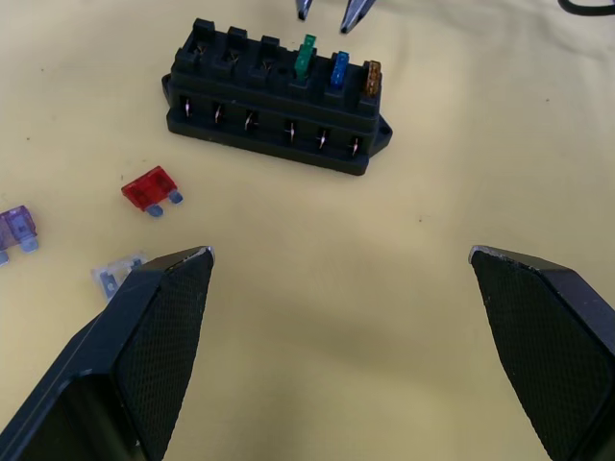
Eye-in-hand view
Checking: how far is the spot at pixel x=228, y=106 from the spot at pixel x=567, y=405, in centimetres? Return JSON. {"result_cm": 16.1}
Going by depth from the camera, is the spot at pixel x=577, y=43 the nearer one relative to the spot at pixel x=567, y=405? Return JSON. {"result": false}
What is the distance between the camera and the spot at pixel x=273, y=157, in centimetres? Return JSON. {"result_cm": 19.4}
Q: distance between the spot at pixel x=273, y=157 and the spot at pixel x=279, y=220, in centimetres? Return JSON. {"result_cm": 3.8}
Say the depth of the spot at pixel x=281, y=238. (in centimetres) Return JSON. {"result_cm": 16.8}
In this picture, how far from the camera is the spot at pixel x=228, y=106, in centimetres? Return JSON. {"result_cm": 17.4}
What is the depth value of the spot at pixel x=279, y=220, in centimetres? Return JSON. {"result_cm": 17.3}
The spot at pixel x=527, y=365 — depth, in centimetres? Return JSON. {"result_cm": 7.7}
